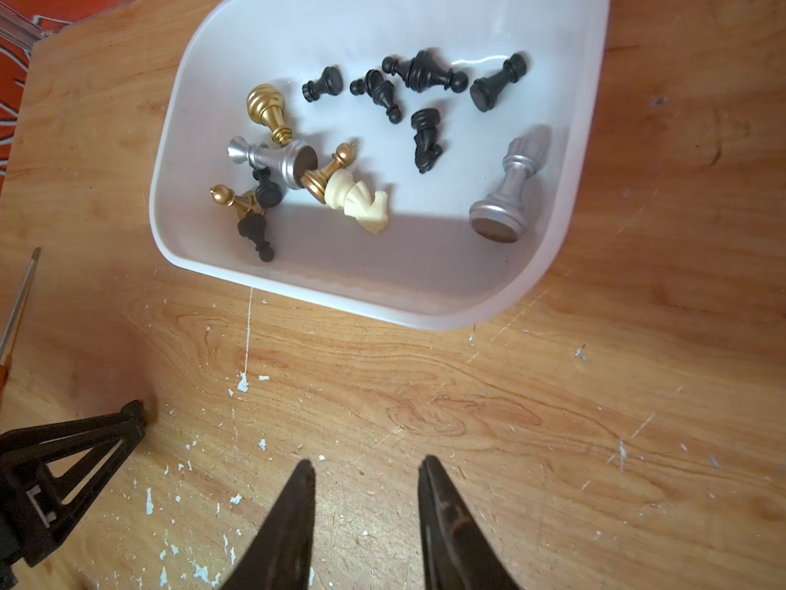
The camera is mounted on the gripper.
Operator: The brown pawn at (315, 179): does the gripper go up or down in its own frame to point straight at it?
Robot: up
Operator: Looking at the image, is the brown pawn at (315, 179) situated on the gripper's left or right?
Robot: left
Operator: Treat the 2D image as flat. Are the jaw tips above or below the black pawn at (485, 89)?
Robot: below
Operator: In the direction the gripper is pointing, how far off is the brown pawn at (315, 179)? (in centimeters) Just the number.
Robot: 16.0
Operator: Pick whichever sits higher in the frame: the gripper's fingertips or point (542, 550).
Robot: the gripper's fingertips
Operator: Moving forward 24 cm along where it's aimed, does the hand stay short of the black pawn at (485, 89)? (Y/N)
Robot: N
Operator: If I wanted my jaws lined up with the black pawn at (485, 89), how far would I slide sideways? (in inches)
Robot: right 2.5
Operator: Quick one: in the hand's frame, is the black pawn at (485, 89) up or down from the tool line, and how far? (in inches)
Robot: up 3.8
